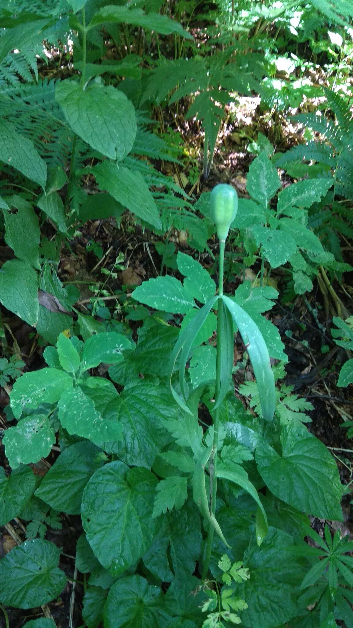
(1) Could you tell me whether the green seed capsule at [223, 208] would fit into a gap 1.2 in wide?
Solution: yes
